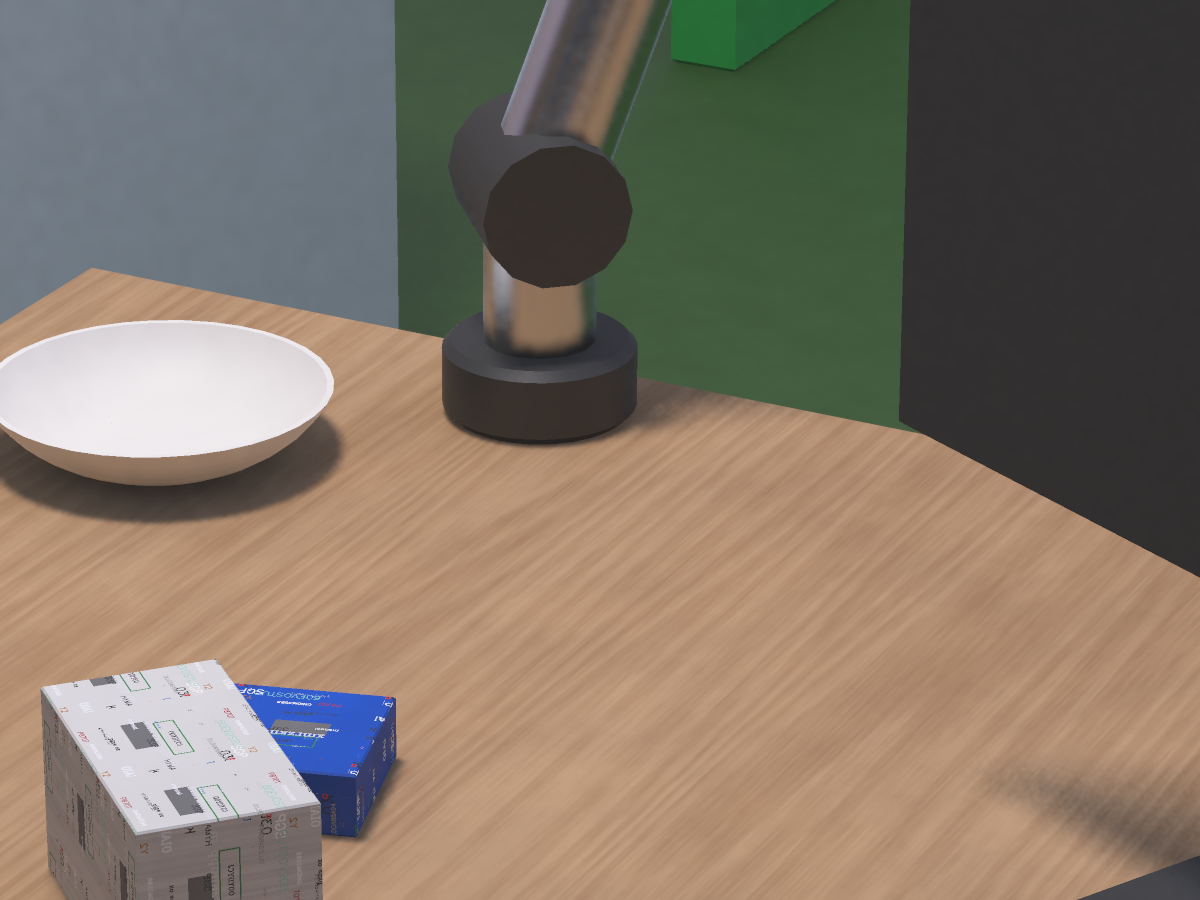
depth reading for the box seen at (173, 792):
1.90 m.
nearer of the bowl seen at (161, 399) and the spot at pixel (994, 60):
The spot at pixel (994, 60).
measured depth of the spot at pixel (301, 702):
2.08 m.
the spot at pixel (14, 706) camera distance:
2.14 m.
